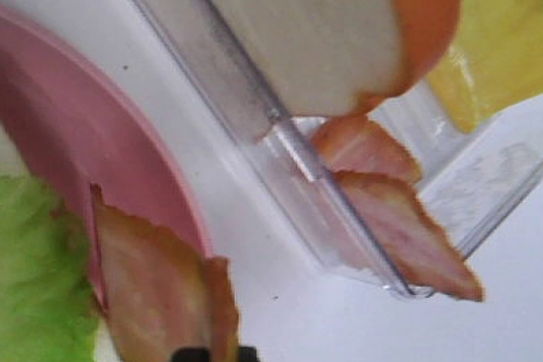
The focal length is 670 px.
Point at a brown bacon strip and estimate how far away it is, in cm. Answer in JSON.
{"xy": [420, 249], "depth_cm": 19.0}
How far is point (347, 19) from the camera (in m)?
0.15
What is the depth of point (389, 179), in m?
0.18
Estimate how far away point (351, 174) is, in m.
0.20
